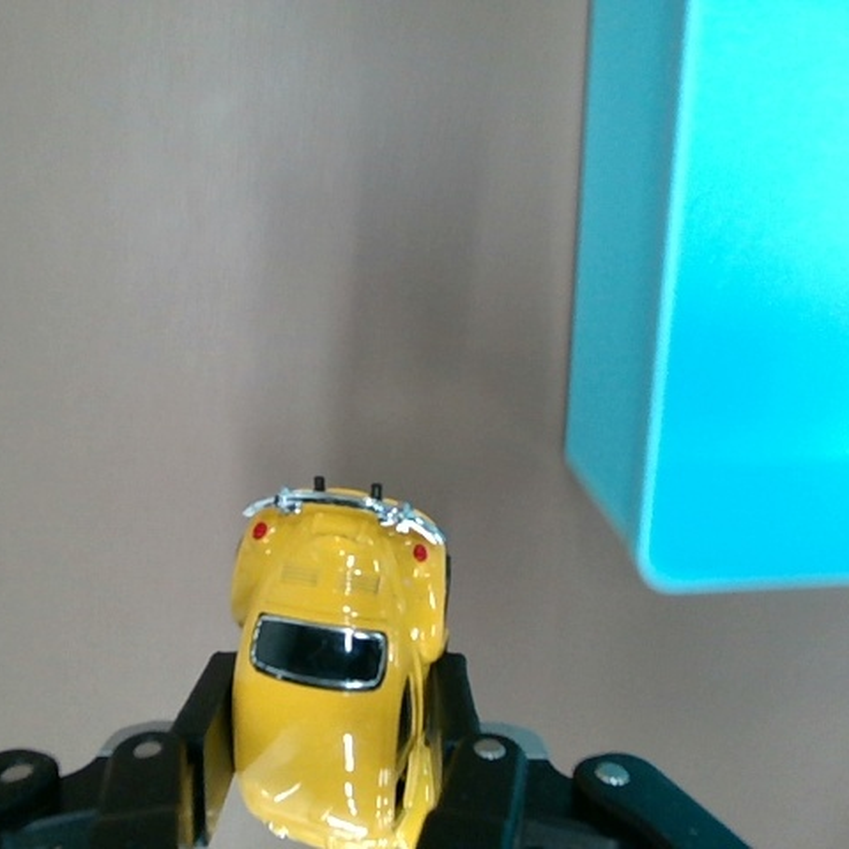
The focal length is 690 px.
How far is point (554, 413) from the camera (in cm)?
30.3
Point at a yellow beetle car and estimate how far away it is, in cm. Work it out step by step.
Position in the image: (340, 582)
Endpoints: (237, 662), (430, 666)
Apparent size = √((430 - 237)² + (666 - 662)²) = 193 px
Actual size ≈ 3.9 cm
Distance from the camera = focal length · actual size / apparent size = 690 · 3.9 / 193 = 13.9 cm
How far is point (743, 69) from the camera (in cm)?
27.3
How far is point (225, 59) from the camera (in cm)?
26.1
